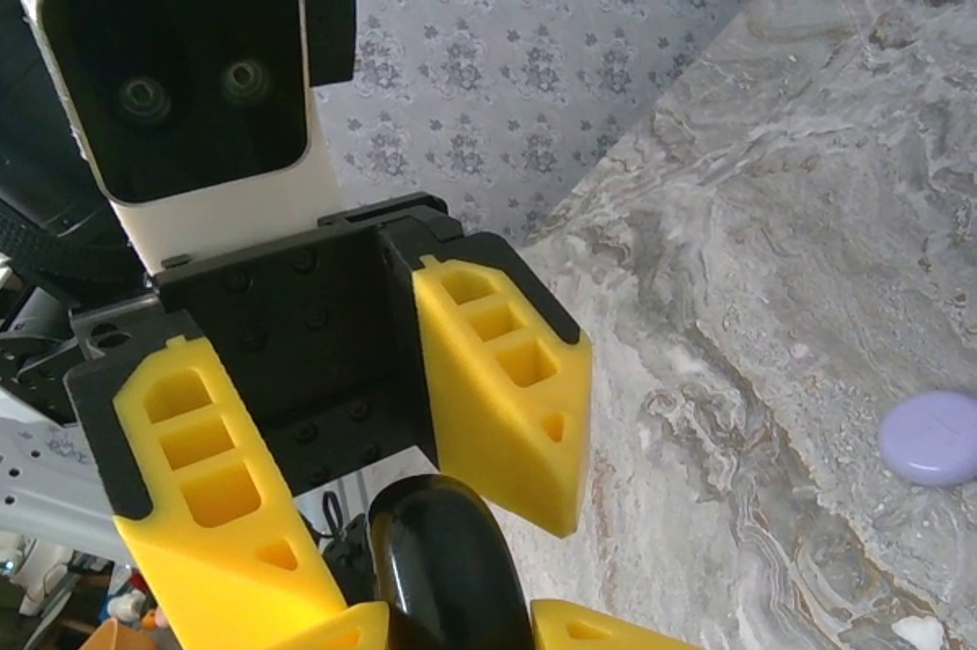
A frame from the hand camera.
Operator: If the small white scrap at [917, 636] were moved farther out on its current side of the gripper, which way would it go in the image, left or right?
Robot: right
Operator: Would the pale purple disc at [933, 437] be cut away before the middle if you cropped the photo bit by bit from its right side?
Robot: yes
